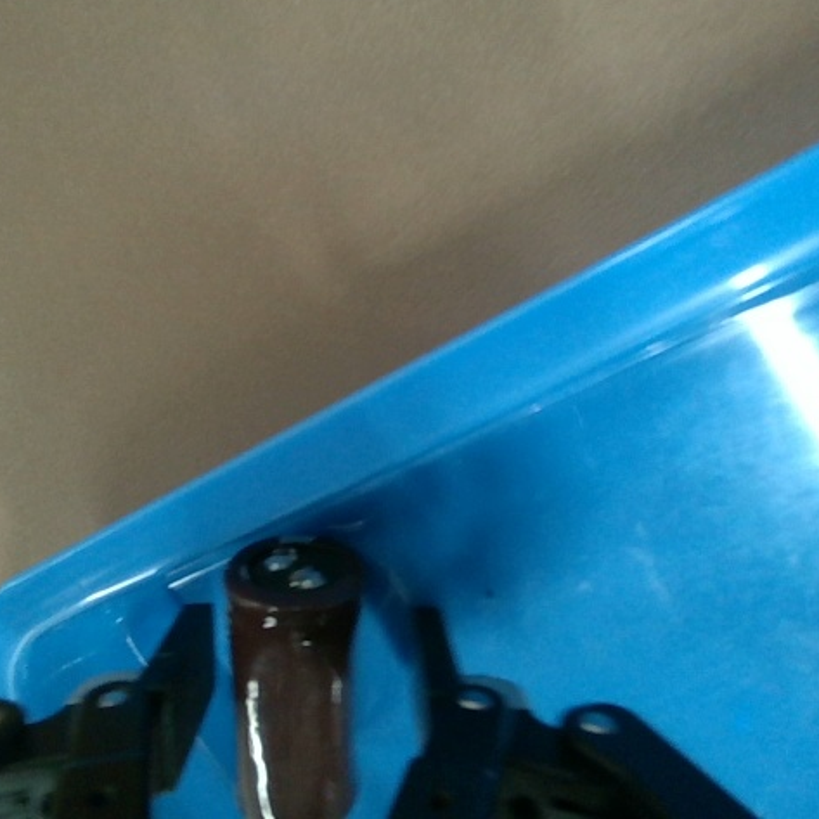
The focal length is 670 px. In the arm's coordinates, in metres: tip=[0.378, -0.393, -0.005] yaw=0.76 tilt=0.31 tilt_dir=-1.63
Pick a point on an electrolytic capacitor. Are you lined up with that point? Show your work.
Electrolytic capacitor: pixel (293, 683)
Going straight down, the gripper lands at: (311, 664)
Error right in the image ~ 0.006 m (as if seen from straight overhead; perspective puts the point's pixel left of the landing spot)
Error up in the image ~ 0.018 m (as if seen from straight overhead; perspective puts the point's pixel below the landing spot)
Image right, in the arm's axes = (cos(yaw), sin(yaw)) = (cos(0.76), sin(0.76)) = (0.725, 0.689)
Image up, in the arm's axes = (-sin(yaw), cos(yaw)) = (-0.689, 0.725)
Move = error right * image right + error up * image up = 0.006 * (0.725, 0.689) + 0.018 * (-0.689, 0.725) = (-0.008, 0.017) m
Target = tip + move = (0.378, -0.393) + (-0.008, 0.017) = (0.370, -0.376) m
Length of the move = sqrt((-0.008)**2 + 0.017**2) = 0.019 m
Lined up (within 0.02 m)? 0.019 < 0.02, so yes
